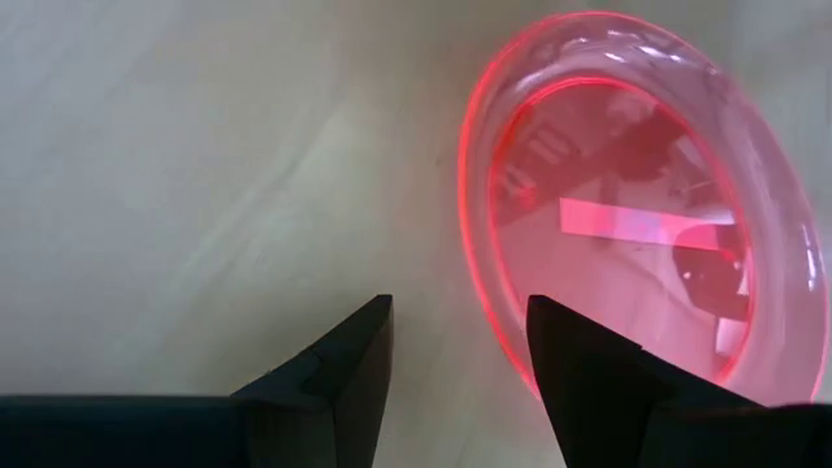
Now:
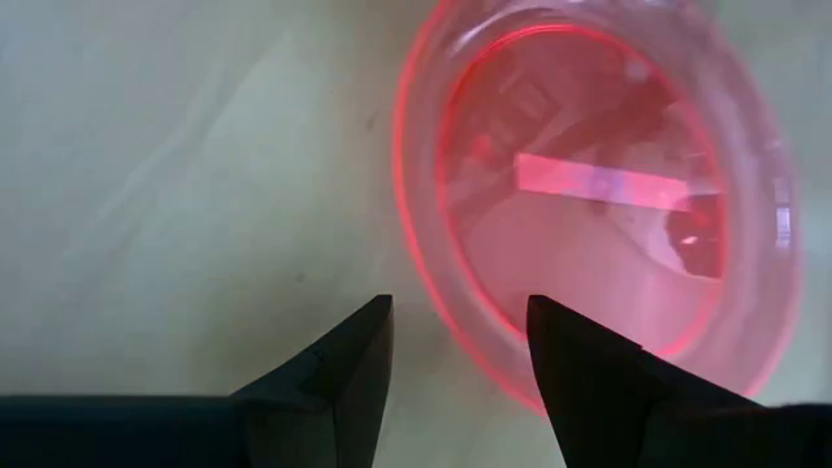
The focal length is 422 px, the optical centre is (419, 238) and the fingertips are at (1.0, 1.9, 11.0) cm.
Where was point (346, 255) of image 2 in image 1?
[405, 280]
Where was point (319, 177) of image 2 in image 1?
[386, 212]
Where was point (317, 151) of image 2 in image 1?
[386, 190]
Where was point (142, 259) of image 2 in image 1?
[236, 286]
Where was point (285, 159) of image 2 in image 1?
[358, 197]
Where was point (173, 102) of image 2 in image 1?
[262, 148]
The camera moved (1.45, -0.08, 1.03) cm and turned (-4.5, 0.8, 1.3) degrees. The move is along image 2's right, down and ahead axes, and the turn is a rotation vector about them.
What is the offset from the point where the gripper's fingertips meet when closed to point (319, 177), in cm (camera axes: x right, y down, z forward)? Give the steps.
Match in image 1: (386, 212)
Lens distortion: small
Without the rotation = (386, 212) rotated by (4.5, -0.8, -1.3) degrees = (379, 179)
Parallax in x = 379 - 319 = 60 px
Pixels from centre = 379 - 419 = -40 px
Depth = (focal length · move right - pixels from centre · move ahead) / parallax = (422 · 1.45 - (-40) · 1.03) / 60 = (611.9 - (-41.2)) / 60 = 653.1 / 60 = 10.9 cm
Right of the camera = (x - centre x) · depth / focal length = (319 - 419) · 10.9 / 422 = -2.6 cm
Down from the camera = (y - centre y) · depth / focal length = (177 - 238) · 10.9 / 422 = -1.6 cm
Offset = (right, down, depth) - fingertips = (-2.6, -1.6, 10.9) - (1.0, 1.9, 11.0) = (-3.6, -3.5, -0.1) cm
Between the fingers? no
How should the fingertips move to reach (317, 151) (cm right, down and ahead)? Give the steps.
Match in image 1: (386, 190)
Lens distortion: small
Without the rotation = (386, 190) rotated by (4.5, -0.8, -1.3) degrees = (378, 157)
Parallax in x = 378 - 317 = 61 px
Pixels from centre = 378 - 419 = -41 px
Depth = (focal length · move right - pixels from centre · move ahead) / parallax = (422 · 1.45 - (-41) · 1.03) / 61 = (611.9 - (-42.23)) / 61 = 654.13 / 61 = 10.7 cm
Right of the camera = (x - centre x) · depth / focal length = (317 - 419) · 10.7 / 422 = -2.6 cm
Down from the camera = (y - centre y) · depth / focal length = (151 - 238) · 10.7 / 422 = -2.2 cm
Offset = (right, down, depth) - fingertips = (-2.6, -2.2, 10.7) - (1.0, 1.9, 11.0) = (-3.6, -4.1, -0.3) cm
Between the fingers? no
